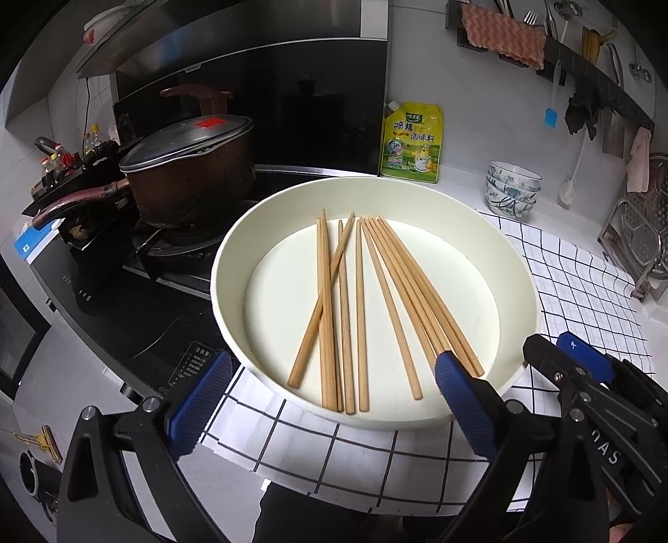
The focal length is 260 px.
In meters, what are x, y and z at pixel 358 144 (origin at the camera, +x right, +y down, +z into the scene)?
(0.048, -0.268, 0.455)

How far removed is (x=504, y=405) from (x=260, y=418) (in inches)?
6.80

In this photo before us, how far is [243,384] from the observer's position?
0.20 m

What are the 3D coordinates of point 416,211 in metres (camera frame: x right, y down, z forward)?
(0.108, -0.090, 0.314)

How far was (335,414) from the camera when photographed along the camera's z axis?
0.11 metres

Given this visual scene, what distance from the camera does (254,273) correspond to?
26.1cm

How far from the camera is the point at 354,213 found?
0.33 metres

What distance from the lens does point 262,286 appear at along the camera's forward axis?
0.25 meters

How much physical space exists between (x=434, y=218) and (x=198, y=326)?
30.8cm

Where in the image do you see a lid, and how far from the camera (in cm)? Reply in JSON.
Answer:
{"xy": [184, 141], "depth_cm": 20.9}

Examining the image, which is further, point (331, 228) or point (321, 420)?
point (331, 228)

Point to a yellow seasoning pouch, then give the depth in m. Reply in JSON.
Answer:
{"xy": [411, 146], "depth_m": 0.468}

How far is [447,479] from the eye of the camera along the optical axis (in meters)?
0.14

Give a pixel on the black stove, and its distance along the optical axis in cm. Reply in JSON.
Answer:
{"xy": [138, 305], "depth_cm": 25.6}

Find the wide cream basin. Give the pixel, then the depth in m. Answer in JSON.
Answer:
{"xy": [226, 276], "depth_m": 0.201}

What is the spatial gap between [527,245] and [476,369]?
305 millimetres

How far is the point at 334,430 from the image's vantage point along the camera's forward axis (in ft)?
0.57

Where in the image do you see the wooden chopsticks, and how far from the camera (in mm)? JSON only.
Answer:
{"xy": [359, 309], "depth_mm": 227}

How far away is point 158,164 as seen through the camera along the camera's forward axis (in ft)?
0.66

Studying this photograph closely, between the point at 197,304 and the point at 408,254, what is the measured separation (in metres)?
0.25

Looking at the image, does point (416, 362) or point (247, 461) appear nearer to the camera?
point (247, 461)

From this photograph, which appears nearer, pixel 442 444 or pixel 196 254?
pixel 442 444
